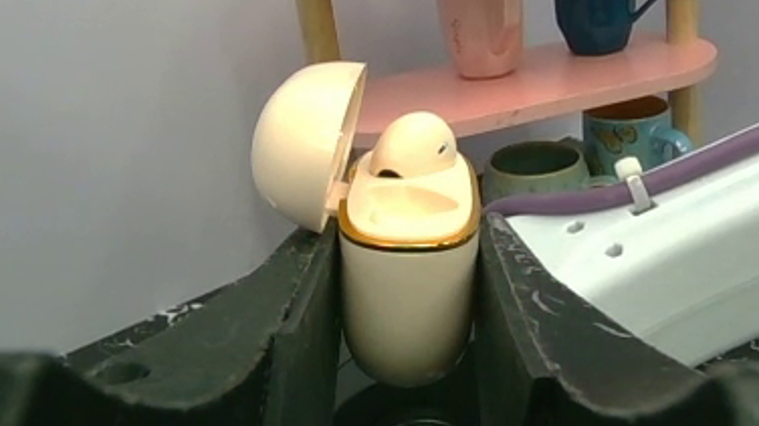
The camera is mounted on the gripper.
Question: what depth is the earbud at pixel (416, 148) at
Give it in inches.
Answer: About 5.0 inches

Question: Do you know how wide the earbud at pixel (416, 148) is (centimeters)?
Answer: About 1.4 centimeters

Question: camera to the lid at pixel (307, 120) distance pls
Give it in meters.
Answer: About 0.124 meters

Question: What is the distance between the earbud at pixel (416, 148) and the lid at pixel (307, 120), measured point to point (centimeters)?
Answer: About 1.8 centimeters

